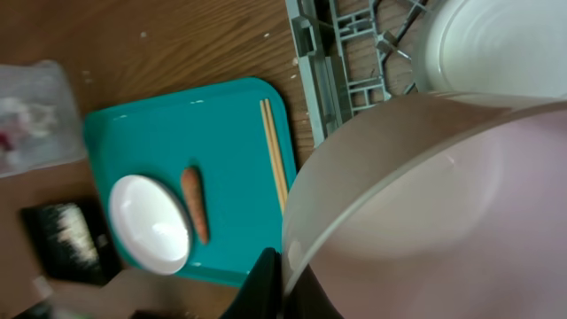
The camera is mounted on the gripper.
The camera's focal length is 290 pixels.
the spot at pixel <264, 77>/the spot at pixel <243, 274> closer to camera:
spot at pixel <264, 77>
line length the spot at pixel <402, 57> to the spot at pixel <243, 274> (m):
0.377
the spot at pixel <430, 28>/the spot at pixel <288, 72> farther from lens:
spot at pixel <288, 72>
the spot at pixel <388, 225> camera distance (m):
0.125
camera-to-spot at pixel <541, 280> distance (m):
0.105
